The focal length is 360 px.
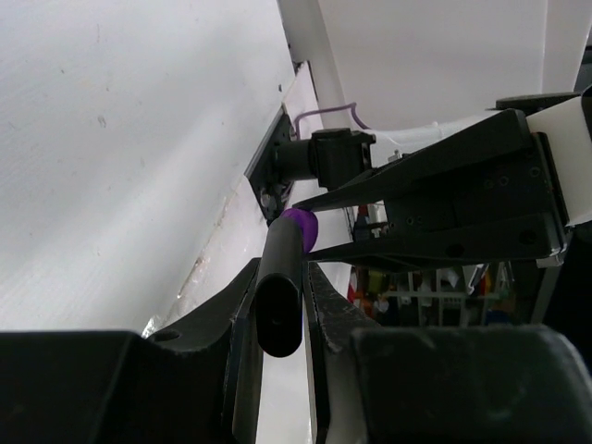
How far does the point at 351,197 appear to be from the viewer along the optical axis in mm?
197

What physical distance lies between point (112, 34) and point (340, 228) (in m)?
0.809

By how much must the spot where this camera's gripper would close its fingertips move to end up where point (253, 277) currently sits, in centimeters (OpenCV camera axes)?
(-0.9, 0.0, -3.0)

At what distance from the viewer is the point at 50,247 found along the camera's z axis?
0.735 ft

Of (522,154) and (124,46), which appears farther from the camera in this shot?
(124,46)

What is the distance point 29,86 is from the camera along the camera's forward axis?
0.701 ft

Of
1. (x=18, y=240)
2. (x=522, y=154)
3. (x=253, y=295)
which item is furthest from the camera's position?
(x=18, y=240)

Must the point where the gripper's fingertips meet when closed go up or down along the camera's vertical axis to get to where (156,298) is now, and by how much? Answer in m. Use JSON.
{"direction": "down", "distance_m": 0.045}

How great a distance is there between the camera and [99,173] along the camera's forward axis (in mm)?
260

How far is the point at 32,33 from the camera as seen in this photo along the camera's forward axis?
0.217 meters

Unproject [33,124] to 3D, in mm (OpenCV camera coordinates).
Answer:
(-160, -62, 216)

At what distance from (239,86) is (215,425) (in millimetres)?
463

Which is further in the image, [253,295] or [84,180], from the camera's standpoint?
[84,180]

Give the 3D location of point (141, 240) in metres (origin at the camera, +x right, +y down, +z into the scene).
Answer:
(-0.129, 0.011, 0.298)

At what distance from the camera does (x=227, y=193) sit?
43.3 cm

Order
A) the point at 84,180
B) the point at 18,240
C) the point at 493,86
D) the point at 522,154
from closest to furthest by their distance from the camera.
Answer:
1. the point at 522,154
2. the point at 18,240
3. the point at 84,180
4. the point at 493,86

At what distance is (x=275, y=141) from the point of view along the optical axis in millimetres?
562

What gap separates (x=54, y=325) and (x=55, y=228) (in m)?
0.060

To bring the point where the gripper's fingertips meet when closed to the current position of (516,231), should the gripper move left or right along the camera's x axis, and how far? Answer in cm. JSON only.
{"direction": "right", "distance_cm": 11.1}

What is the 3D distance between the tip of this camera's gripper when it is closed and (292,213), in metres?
0.046

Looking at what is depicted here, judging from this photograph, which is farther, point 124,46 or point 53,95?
point 124,46

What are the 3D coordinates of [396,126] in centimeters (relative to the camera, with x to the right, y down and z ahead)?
(23.0, -23.7, 84.9)

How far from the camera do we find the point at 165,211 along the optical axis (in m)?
0.326

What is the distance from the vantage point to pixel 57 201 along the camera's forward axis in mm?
229

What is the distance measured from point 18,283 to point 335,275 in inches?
30.19

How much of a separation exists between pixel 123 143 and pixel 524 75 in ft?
2.679
